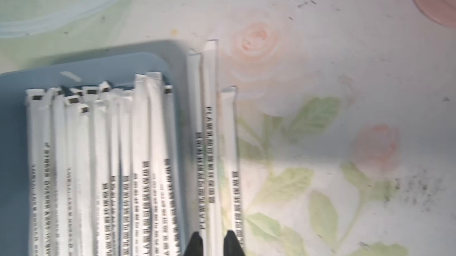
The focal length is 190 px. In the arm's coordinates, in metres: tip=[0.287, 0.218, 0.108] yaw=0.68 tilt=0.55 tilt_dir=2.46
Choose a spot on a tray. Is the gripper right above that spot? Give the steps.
Tray: pixel (5, 132)
Spot straight below the gripper: (218, 191)
Error right in the picture ≈ -0.218 m
Error up in the picture ≈ 0.053 m
Picture right, in the arm's axes = (cos(yaw), sin(yaw)) = (cos(0.68), sin(0.68)) = (0.778, 0.629)
Picture up, in the arm's axes = (-sin(yaw), cos(yaw)) = (-0.629, 0.778)
Move = error right × picture right + error up × picture up = -0.218 × (0.778, 0.629) + 0.053 × (-0.629, 0.778) = (-0.203, -0.096) m
Target = tip + move = (0.287, 0.218) + (-0.203, -0.096) = (0.084, 0.122) m
Length of the move = √((-0.203)² + (-0.096)²) = 0.225 m
Lined up (within 0.02 m)? 0.225 ≥ 0.02, so no
